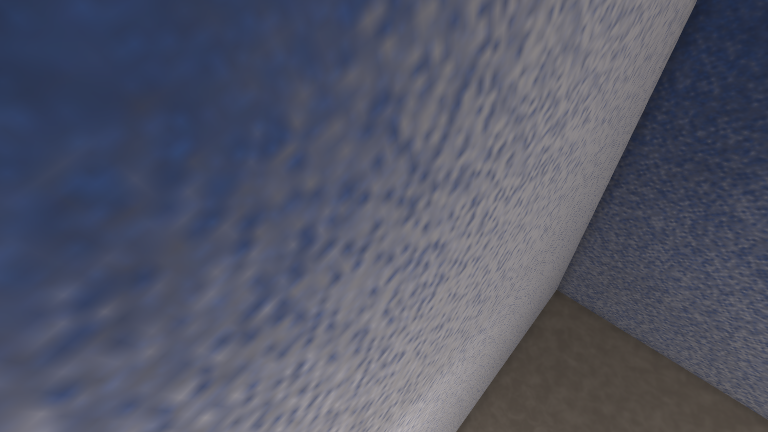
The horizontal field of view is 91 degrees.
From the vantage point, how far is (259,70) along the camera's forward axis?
0.405ft

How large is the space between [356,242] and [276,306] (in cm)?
5.7

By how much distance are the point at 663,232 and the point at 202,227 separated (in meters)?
1.32

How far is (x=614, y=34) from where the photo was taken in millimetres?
402

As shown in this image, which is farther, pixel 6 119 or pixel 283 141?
pixel 283 141

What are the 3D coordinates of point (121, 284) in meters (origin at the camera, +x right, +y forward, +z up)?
(-0.086, 0.125, -0.023)

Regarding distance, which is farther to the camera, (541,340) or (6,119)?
(541,340)

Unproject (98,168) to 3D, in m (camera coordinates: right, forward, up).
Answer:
(-0.077, 0.103, 0.013)

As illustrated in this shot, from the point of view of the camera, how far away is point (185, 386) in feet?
0.57

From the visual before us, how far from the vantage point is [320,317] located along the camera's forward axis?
236 mm

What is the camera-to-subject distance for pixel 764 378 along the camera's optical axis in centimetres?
127.4

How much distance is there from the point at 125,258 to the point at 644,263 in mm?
1502

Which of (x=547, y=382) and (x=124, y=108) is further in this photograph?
(x=547, y=382)

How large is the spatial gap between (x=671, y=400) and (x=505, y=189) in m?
1.70

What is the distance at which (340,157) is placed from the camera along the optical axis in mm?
174

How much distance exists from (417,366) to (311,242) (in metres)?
0.36

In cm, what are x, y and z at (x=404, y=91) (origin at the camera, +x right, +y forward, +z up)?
(1.0, 18.5, 6.1)

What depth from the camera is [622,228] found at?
4.016 ft

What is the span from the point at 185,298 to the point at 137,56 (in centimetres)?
9.0

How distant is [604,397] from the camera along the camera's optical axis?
5.128ft

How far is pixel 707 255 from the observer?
3.509 feet

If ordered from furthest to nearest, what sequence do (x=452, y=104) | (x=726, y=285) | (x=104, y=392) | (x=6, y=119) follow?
1. (x=726, y=285)
2. (x=452, y=104)
3. (x=104, y=392)
4. (x=6, y=119)

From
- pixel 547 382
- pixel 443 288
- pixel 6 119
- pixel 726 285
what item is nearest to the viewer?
pixel 6 119
